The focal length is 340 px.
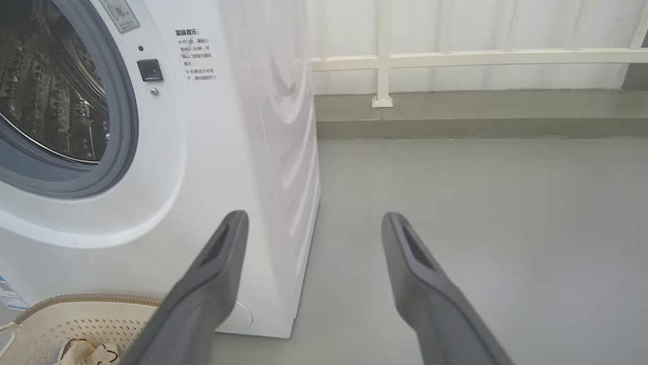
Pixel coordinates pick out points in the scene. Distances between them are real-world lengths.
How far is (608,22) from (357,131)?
845 millimetres

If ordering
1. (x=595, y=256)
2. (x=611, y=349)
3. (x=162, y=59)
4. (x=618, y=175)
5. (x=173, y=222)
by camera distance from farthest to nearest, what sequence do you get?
(x=618, y=175) > (x=595, y=256) > (x=611, y=349) > (x=173, y=222) > (x=162, y=59)

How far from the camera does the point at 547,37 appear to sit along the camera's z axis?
1138 millimetres

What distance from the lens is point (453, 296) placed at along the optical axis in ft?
0.26

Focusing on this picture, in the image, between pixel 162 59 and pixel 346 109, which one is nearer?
pixel 162 59

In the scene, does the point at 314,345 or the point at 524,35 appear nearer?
the point at 314,345

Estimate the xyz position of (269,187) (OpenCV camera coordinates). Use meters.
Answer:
(-0.071, 0.007, 0.436)

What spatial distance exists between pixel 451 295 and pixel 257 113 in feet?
1.11

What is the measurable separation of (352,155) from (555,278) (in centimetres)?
64.9

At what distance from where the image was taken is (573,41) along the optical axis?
111.4 centimetres

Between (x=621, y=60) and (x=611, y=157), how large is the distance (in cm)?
35.6

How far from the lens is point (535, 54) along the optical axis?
114.1 cm

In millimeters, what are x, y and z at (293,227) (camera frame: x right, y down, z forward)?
(-53, 78, 585)

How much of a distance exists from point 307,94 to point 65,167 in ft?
1.44

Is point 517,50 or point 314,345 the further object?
point 517,50

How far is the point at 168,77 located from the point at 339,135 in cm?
91.7

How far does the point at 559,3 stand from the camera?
1081mm

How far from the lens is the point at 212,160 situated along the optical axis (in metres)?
0.38

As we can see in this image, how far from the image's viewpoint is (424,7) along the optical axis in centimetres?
115.8

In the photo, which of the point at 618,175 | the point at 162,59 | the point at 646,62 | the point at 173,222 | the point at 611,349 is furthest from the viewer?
the point at 646,62

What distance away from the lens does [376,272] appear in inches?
27.84

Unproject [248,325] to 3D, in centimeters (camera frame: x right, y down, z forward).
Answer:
(-12.6, 23.9, 55.3)

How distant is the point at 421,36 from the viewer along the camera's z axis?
1211 mm
